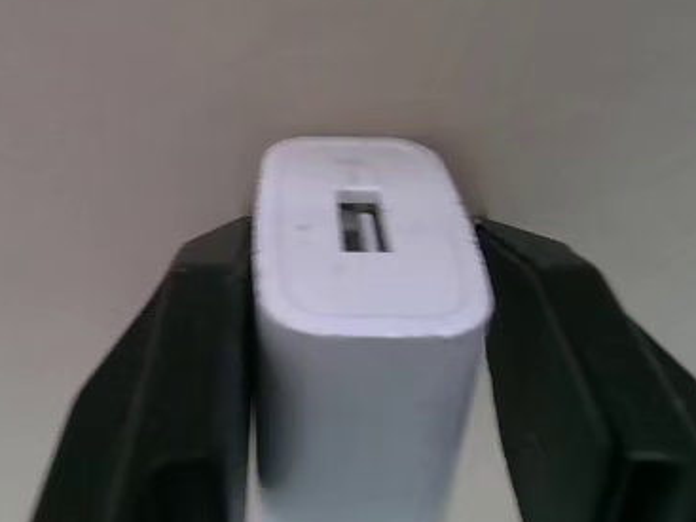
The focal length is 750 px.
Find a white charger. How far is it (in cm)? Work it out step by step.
Position in the image: (366, 372)
Edges: (258, 378), (476, 378)
Span in the image = 476 − 258 = 218 px
True span ≈ 2.3 cm
Distance = focal length × true span / span in the image = 750 × 2.3 / 218 = 7.9 cm
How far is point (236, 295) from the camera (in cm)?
8.1
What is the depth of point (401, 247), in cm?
8.2
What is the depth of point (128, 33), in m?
0.086
